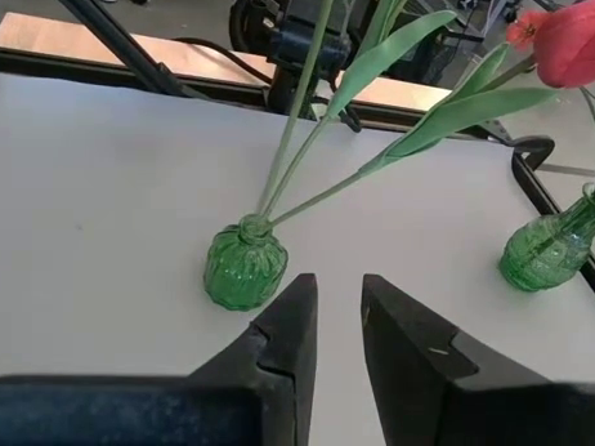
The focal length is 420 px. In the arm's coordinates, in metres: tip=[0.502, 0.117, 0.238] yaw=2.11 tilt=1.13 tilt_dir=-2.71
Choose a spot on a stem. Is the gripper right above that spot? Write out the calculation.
Stem: at (358, 174)
Spot straight below the gripper: below the picture
Error right in the picture: about 0.041 m
Error up in the picture: about 0.134 m
Picture right, in the arm's axes = (cos(yaw), sin(yaw)) = (cos(2.11), sin(2.11)) = (-0.513, 0.858)
Picture up, in the arm's axes = (-sin(yaw), cos(yaw)) = (-0.858, -0.513)
Move = error right * picture right + error up * picture up = 0.041 * (-0.513, 0.858) + 0.134 * (-0.858, -0.513) = (-0.136, -0.034) m
Target = tip + move = (0.502, 0.117) + (-0.136, -0.034) = (0.366, 0.083) m
Length of the move = sqrt((-0.136)^2 + (-0.034)^2) = 0.140 m
Lined up (within 0.02 m)? 0.140 >= 0.02, so no
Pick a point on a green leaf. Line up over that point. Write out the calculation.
Green leaf: at (379, 58)
Spot straight below the gripper: below the picture
Error right in the picture: about 0.046 m
Error up in the picture: about 0.202 m
Picture right, in the arm's axes = (cos(yaw), sin(yaw)) = (cos(2.11), sin(2.11)) = (-0.513, 0.858)
Picture up, in the arm's axes = (-sin(yaw), cos(yaw)) = (-0.858, -0.513)
Move = error right * picture right + error up * picture up = 0.046 * (-0.513, 0.858) + 0.202 * (-0.858, -0.513) = (-0.197, -0.064) m
Target = tip + move = (0.502, 0.117) + (-0.197, -0.064) = (0.305, 0.053) m
Length of the move = sqrt((-0.197)^2 + (-0.064)^2) = 0.207 m
Lined up before moving (within 0.02 m)? 0.207 >= 0.02, so no
